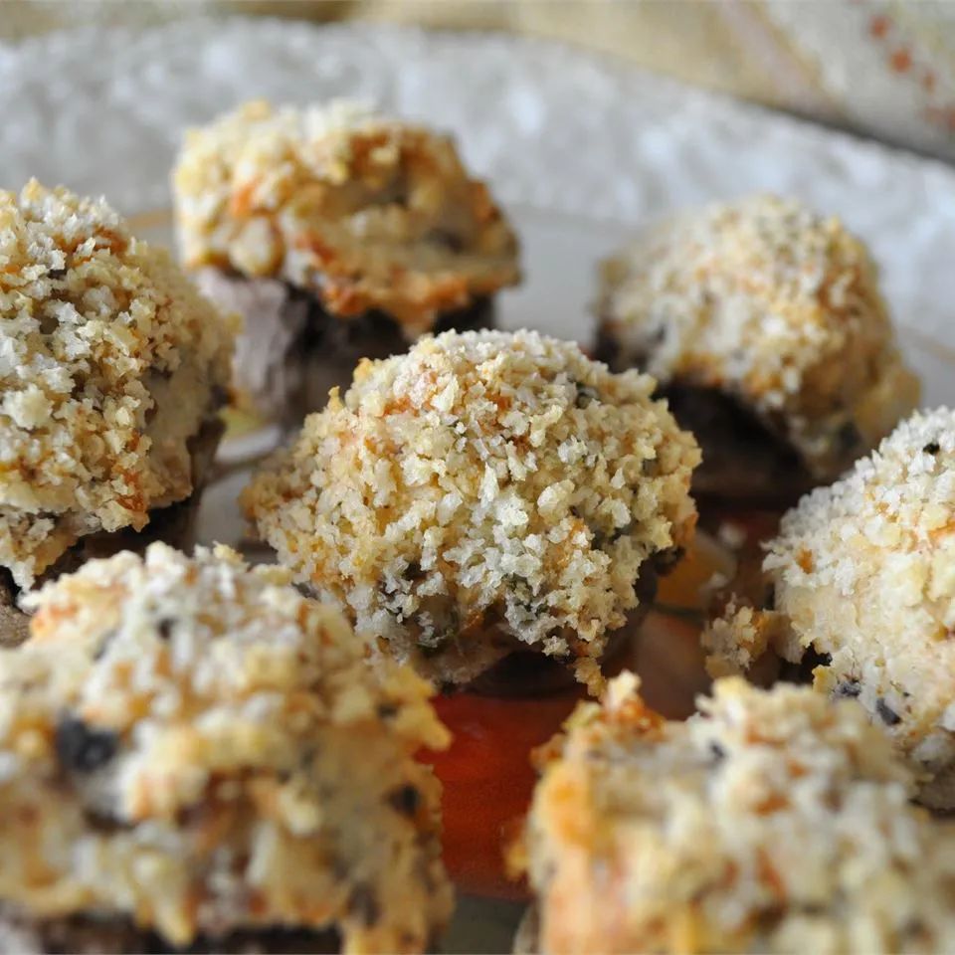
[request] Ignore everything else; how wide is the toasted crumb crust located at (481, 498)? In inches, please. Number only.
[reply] 1.6
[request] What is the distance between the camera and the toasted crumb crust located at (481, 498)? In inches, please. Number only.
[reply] 6.4
